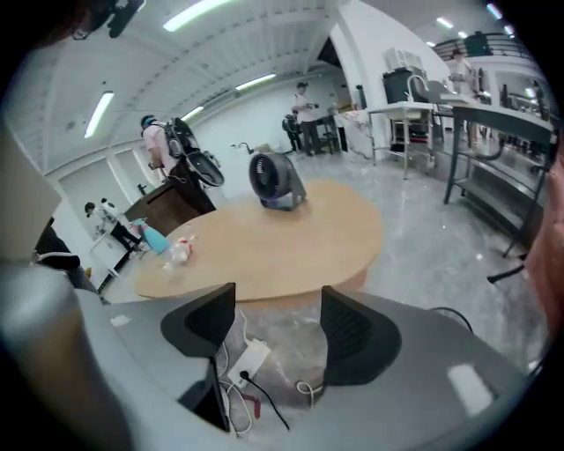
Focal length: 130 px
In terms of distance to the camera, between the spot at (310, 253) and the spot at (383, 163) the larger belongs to the spot at (383, 163).
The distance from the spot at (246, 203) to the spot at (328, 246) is 46 centimeters.
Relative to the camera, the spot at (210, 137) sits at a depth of 437 centimeters.
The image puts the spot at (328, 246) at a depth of 26 centimeters.
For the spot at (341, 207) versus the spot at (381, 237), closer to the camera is the spot at (381, 237).
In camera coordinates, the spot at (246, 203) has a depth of 61 centimeters.
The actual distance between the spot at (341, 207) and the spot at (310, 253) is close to 17 centimeters.
